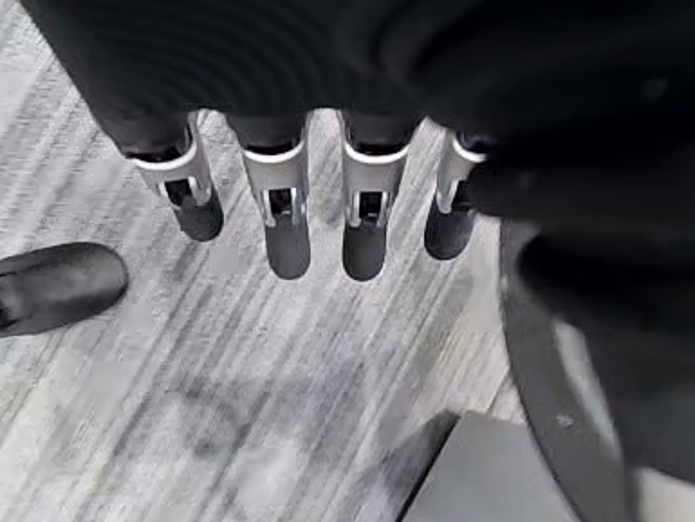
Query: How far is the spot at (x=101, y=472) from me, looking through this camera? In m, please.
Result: Approximately 0.485 m.
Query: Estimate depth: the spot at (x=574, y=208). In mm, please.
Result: Approximately 63 mm.
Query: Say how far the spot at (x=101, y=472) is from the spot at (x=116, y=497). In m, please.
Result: Approximately 0.027 m.
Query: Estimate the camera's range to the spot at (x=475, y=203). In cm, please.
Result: Approximately 8.5 cm.
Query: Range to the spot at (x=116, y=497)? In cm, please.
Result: Approximately 48.7 cm.
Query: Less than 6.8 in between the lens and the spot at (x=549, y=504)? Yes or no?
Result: No.
